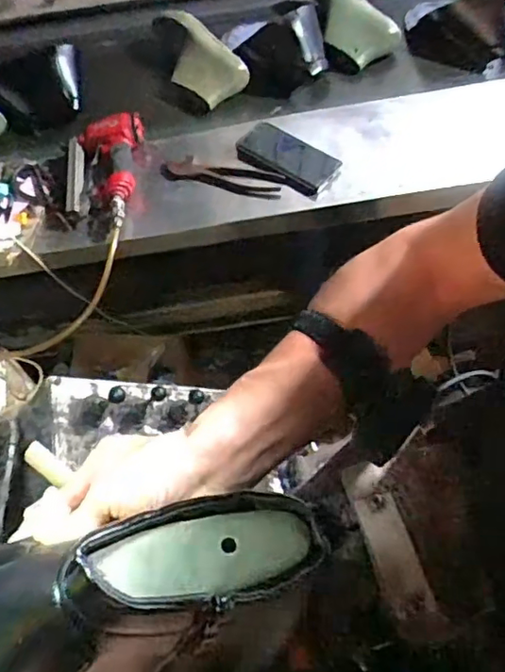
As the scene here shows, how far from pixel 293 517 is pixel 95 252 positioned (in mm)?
746

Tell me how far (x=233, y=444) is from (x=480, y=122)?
2.596 feet

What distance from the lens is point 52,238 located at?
95.8 cm

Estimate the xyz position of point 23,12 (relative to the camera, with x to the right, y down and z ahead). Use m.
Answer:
(-0.548, -0.774, 1.311)

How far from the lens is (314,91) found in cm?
110.7

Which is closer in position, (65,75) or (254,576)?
(254,576)

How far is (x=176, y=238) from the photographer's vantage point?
95.3 cm

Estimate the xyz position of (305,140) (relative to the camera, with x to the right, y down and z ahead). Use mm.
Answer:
(92, -339, 984)

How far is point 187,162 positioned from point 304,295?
0.608 meters

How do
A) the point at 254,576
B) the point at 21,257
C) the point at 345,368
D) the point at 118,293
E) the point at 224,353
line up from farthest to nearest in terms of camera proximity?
the point at 224,353 → the point at 118,293 → the point at 21,257 → the point at 345,368 → the point at 254,576

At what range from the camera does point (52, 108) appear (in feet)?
3.614

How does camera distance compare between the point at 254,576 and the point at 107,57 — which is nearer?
the point at 254,576

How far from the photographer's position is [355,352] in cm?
44.8

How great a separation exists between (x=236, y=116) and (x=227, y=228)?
0.315 m

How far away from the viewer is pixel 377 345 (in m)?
0.447

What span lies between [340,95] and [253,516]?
989mm

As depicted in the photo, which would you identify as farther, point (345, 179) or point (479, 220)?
point (345, 179)

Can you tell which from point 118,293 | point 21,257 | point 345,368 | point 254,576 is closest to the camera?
point 254,576

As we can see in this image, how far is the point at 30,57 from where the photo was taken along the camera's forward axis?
115.6cm

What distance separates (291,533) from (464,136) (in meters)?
0.824

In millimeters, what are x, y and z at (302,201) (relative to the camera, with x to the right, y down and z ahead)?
(82, -222, 940)

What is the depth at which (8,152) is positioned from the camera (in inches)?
41.93

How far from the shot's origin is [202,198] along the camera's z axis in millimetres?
978
